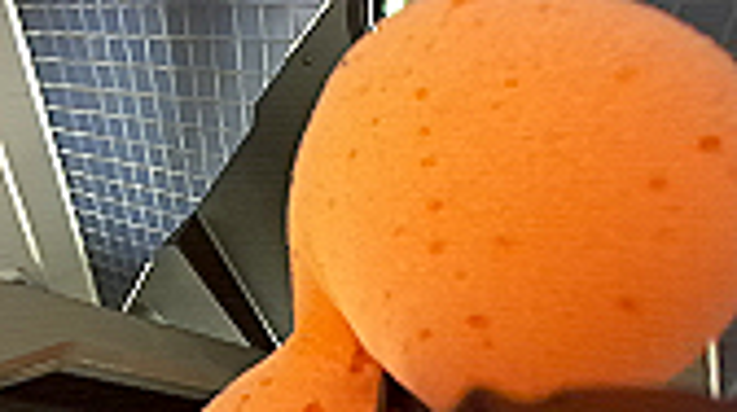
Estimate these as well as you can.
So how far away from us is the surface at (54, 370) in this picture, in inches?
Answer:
The depth is 8.7 in.
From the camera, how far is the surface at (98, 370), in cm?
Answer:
22.9 cm, roughly.
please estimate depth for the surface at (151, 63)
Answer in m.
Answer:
It's 0.716 m away.
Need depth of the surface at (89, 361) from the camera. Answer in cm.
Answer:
About 22.7 cm from the camera.
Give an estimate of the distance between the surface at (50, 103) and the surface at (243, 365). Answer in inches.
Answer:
About 37.1 in.
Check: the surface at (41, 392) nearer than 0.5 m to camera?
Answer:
yes
